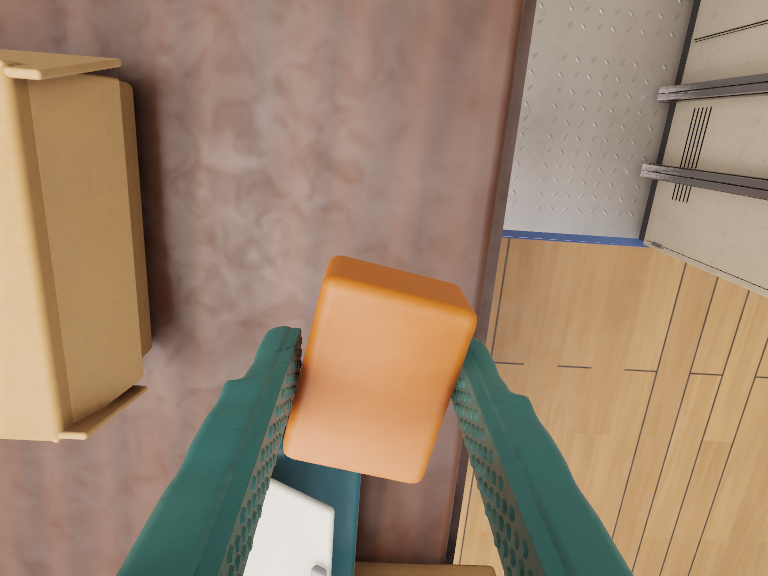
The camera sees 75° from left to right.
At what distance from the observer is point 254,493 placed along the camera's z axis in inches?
3.81

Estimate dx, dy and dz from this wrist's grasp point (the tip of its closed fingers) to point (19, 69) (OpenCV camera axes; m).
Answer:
(-0.177, -0.130, 0.078)

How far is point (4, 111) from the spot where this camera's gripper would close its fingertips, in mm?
233

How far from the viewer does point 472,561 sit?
1508 mm

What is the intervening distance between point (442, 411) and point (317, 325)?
0.045m

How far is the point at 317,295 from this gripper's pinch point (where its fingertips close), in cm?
27.3

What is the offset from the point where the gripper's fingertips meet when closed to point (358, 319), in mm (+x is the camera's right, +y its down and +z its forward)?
(-4, -14, -31)

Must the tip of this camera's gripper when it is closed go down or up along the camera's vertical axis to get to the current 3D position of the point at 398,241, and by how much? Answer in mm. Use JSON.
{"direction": "up", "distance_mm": 62}

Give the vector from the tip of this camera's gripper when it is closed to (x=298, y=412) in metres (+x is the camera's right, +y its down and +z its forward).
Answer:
(-0.022, 0.014, -0.022)

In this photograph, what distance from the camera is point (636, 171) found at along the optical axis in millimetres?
1002

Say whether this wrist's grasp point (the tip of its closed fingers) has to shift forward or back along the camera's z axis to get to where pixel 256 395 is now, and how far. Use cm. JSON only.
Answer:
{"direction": "back", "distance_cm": 4.8}

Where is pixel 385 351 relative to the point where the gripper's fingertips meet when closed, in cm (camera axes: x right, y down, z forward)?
(0.3, -0.5, -2.8)

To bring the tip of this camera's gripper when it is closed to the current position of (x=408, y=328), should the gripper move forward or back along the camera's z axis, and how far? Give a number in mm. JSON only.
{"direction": "back", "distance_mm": 30}

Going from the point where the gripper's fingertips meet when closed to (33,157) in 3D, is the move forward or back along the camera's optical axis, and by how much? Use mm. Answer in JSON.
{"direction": "forward", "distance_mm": 100}

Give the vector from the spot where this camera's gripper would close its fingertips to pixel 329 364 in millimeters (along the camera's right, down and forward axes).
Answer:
(-12, -1, -27)

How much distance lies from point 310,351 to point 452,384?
0.137 feet

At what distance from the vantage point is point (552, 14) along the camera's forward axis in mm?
910

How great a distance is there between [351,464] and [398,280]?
0.188 ft

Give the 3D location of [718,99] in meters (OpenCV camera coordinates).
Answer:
(0.547, -0.308, 0.814)

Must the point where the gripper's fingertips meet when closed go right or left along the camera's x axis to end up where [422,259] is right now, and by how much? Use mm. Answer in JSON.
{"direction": "right", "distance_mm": 36}
